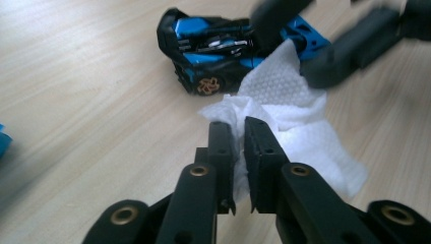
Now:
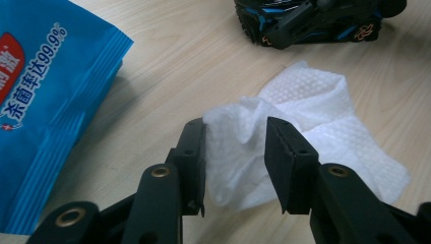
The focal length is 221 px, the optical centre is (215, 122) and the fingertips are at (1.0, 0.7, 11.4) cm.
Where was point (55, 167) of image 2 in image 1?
out of view
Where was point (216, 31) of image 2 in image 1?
[145, 78]
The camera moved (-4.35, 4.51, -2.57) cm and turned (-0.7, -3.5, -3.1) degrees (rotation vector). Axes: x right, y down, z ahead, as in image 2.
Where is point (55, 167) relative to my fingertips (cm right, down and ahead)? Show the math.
In image 1: out of view, so can't triangulate
Estimated depth ≈ 10.0 cm
Right of the camera = (x - centre x) × depth / focal length = (55 - 215) × 10.0 / 221 = -7.2 cm
Down from the camera = (y - centre y) × depth / focal length = (167 - 122) × 10.0 / 221 = 2.0 cm
Offset = (right, down, depth) - fingertips = (-7.2, 2.0, 10.0) - (1.0, 0.7, 11.4) = (-8.2, 1.3, -1.4) cm
If I closed now, would that point be between the fingertips? no
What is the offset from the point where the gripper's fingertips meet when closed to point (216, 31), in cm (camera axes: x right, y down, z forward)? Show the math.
In image 1: (145, 78)
Lens distortion: small
Without the rotation = (145, 78) rotated by (0.7, 3.5, 3.1) degrees = (162, 73)
Shift in x = 162 - 216 = -54 px
Pixels from centre = 162 - 215 = -53 px
Depth = (focal length × move right - pixels from centre × move ahead) / shift = (221 × (-4.35) - (-53) × (-2.57)) / (-54) = (-961.35 - 136.21) / (-54) = -1097.56 / (-54) = 20.3 cm
Right of the camera = (x - centre x) × depth / focal length = (216 - 215) × 20.3 / 221 = 0.1 cm
Down from the camera = (y - centre y) × depth / focal length = (31 - 122) × 20.3 / 221 = -8.4 cm
Offset = (right, down, depth) - fingertips = (0.1, -8.4, 20.3) - (1.0, 0.7, 11.4) = (-0.9, -9.1, 8.9) cm
If I closed now, would that point be between the fingertips? no
